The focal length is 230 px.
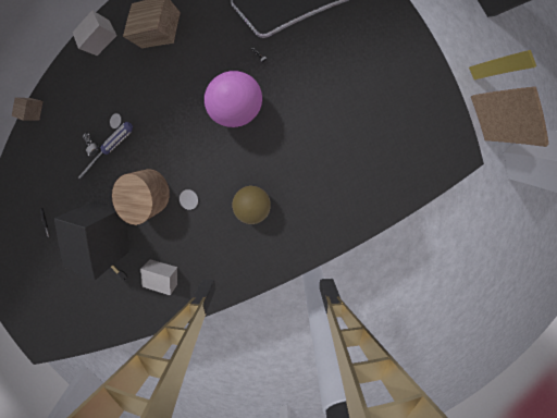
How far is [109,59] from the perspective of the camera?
0.213m

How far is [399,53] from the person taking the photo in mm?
215

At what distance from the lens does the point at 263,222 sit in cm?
27.3

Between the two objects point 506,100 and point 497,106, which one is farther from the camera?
point 497,106

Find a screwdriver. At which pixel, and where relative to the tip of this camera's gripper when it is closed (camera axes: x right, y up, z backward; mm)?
(112, 143), offset (-198, 133, -80)

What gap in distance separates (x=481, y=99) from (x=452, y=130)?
3.954 feet

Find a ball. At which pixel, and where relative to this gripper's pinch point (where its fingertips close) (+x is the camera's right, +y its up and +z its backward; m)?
(251, 205), offset (-0.018, 0.055, -0.075)

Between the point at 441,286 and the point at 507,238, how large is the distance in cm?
73.0

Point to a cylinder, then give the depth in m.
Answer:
[140, 195], 0.220 m

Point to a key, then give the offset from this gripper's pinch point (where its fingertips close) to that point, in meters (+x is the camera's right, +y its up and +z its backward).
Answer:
(120, 273), offset (-0.236, -0.048, -0.142)

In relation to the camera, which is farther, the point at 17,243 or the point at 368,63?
the point at 17,243

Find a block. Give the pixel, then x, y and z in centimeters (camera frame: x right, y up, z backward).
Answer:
(159, 277), at (-15.3, -8.7, -26.5)

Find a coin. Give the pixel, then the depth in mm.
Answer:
(188,199), 264 mm

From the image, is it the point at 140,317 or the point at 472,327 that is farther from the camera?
the point at 472,327

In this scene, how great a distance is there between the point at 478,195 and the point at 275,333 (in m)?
1.561

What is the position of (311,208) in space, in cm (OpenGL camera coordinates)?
(3.8, 0.1, -26.8)

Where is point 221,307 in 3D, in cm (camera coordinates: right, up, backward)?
(-8.2, -14.1, -30.8)

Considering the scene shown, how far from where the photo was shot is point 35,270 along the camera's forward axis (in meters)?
0.309

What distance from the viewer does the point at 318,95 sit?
0.234 m

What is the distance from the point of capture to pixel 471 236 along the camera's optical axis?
3.827 ft

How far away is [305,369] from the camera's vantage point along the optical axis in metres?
1.451

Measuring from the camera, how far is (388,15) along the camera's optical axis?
7.89 inches

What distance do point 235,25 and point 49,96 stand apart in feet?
1.074
